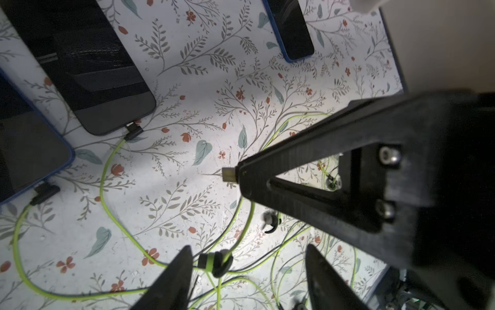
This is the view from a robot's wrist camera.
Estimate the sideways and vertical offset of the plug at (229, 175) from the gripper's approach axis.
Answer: In the tool frame, pointing the fingers straight at the plug at (229, 175) calls for a shift of 10 mm to the left and 36 mm up.
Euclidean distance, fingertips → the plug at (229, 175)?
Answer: Measured at the fingertips, my distance to the plug at (229, 175) is 41 mm.
